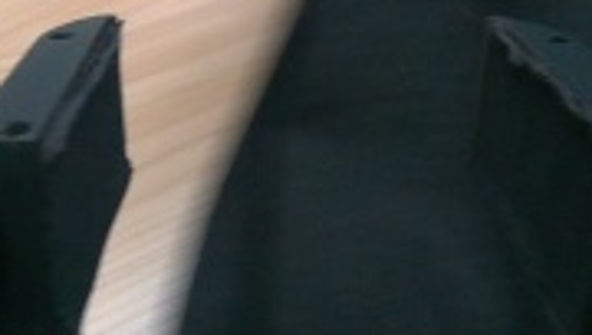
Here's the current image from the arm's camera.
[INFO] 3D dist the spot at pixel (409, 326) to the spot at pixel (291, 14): 0.115 m
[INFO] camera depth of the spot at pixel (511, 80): 0.100 m
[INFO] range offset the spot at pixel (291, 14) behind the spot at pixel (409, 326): 0.049 m
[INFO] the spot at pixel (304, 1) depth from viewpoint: 0.258 m
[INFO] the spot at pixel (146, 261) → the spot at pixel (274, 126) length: 0.059 m
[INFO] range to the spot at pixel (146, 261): 0.212 m
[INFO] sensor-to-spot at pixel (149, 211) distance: 0.219 m
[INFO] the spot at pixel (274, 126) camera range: 0.234 m
